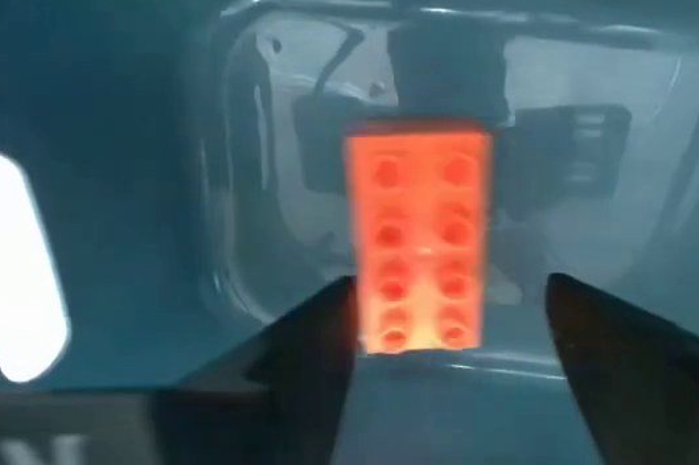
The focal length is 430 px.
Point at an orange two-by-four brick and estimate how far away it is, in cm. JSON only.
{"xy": [416, 168], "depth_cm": 9.4}
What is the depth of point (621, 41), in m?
0.110
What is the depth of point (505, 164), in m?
0.128
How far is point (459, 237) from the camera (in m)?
0.099
